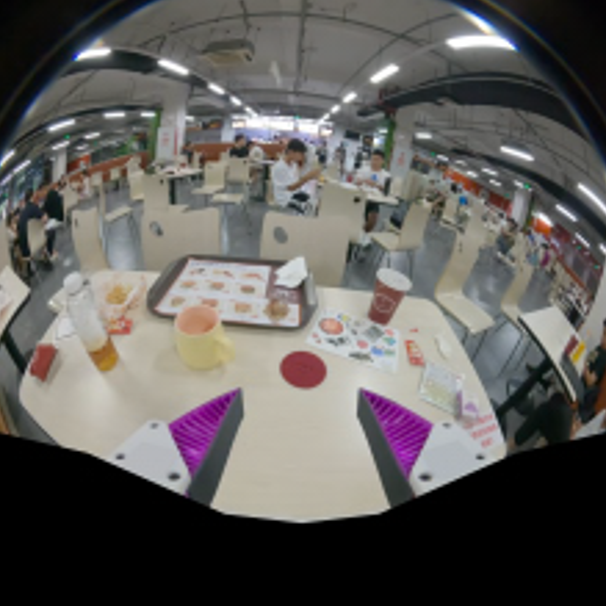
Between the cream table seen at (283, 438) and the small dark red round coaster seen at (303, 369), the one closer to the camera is the cream table.
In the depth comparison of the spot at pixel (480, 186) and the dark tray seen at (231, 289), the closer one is the dark tray seen at (231, 289).
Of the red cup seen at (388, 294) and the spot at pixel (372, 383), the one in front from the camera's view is the spot at pixel (372, 383).
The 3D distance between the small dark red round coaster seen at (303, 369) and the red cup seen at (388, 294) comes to 263 mm.
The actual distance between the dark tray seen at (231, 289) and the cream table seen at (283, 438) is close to 408 mm.
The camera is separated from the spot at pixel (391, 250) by 1918 mm.
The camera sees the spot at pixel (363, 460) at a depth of 313 mm.
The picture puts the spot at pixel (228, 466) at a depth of 282 mm.
